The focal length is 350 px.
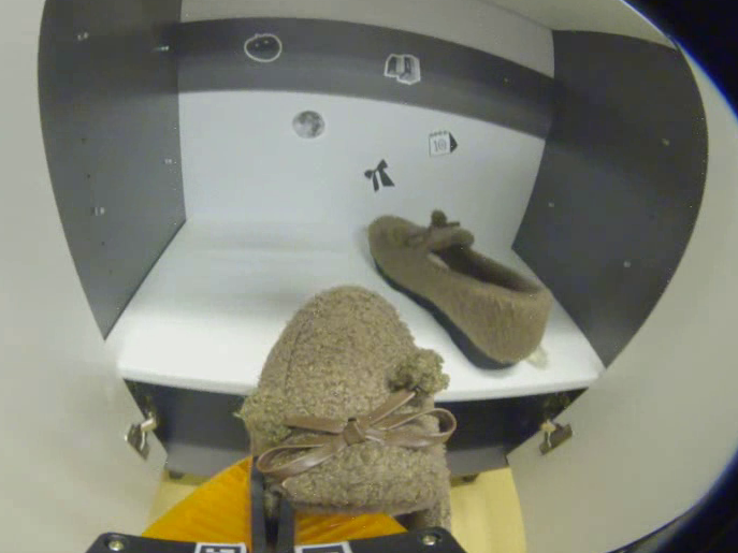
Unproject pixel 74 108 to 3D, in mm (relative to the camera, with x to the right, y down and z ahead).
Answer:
(-186, -139, 143)

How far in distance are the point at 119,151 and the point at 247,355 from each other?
0.235 meters

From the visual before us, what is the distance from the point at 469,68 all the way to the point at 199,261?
0.444 meters

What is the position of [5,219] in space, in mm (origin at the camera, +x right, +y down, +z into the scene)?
(-171, -36, 94)

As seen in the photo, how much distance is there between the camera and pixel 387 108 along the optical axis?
1.263 feet

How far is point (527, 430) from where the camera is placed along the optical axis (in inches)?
17.69

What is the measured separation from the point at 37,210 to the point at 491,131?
50.2 cm

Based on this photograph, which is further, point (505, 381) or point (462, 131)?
point (462, 131)

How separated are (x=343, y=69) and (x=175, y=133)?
22.7cm

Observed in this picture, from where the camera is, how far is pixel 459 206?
48.8cm

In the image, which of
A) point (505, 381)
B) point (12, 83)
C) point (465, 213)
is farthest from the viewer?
point (465, 213)

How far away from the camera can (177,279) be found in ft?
1.036

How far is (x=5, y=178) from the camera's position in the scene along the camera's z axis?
0.292 feet

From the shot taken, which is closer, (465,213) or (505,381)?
(505,381)

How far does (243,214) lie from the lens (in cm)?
44.1

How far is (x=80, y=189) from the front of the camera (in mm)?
173

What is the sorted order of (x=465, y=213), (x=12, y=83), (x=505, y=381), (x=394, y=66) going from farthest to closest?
1. (x=465, y=213)
2. (x=394, y=66)
3. (x=505, y=381)
4. (x=12, y=83)

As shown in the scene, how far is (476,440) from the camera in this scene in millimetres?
428

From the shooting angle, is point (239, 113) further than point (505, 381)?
Yes

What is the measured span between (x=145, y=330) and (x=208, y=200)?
24.4 centimetres

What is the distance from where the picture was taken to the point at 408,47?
1.096ft

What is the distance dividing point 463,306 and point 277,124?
0.315 meters

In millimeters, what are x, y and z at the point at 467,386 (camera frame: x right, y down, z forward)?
(77, 87, 233)
